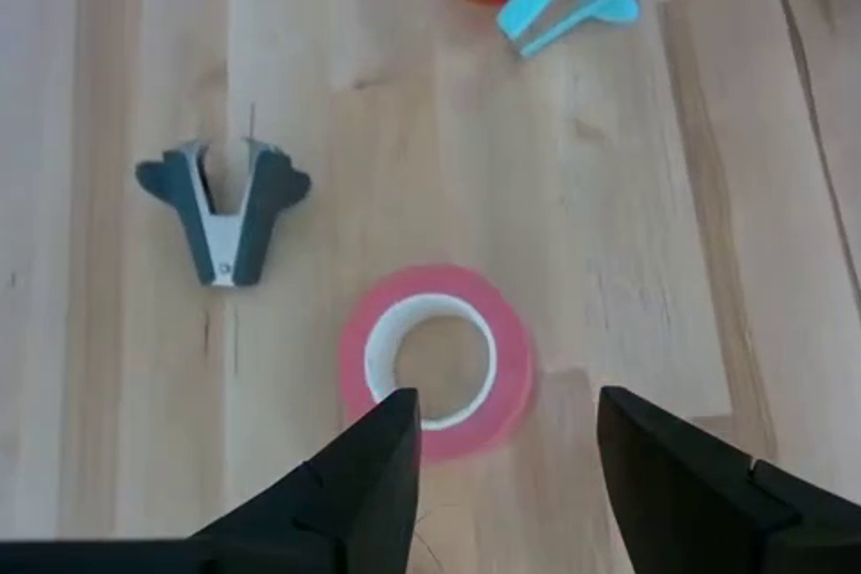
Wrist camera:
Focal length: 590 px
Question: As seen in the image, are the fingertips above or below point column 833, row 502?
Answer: In the image, the fingertips are above point column 833, row 502.

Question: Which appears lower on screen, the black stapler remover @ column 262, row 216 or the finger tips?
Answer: In the picture, the finger tips appear lower than the black stapler remover @ column 262, row 216.

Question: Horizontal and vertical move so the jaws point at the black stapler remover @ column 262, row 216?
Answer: It needs 8.6 cm left and 1.7 cm up.

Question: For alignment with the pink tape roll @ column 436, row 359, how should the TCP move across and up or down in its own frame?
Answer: It's 2.2 cm left and 3.0 cm down in the gripper's frame.

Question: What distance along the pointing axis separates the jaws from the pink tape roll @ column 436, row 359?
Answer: About 9.4 cm.

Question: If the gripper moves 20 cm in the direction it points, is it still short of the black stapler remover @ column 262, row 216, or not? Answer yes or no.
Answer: no

